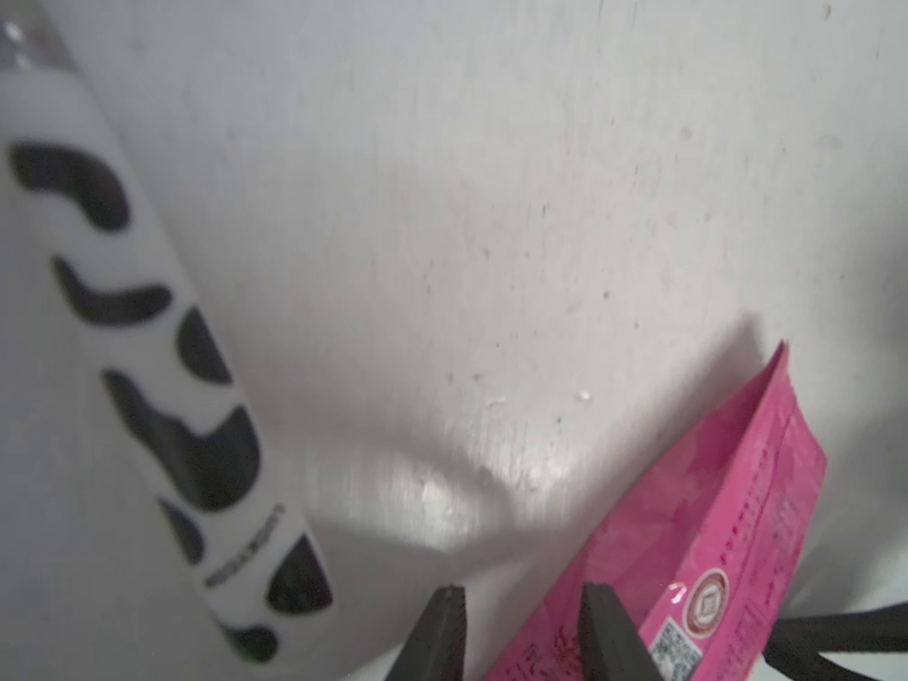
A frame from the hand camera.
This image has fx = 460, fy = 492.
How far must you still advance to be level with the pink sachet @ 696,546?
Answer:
That'd be 0.013 meters.
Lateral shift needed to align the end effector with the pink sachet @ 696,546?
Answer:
My estimate is 0.052 meters to the right.
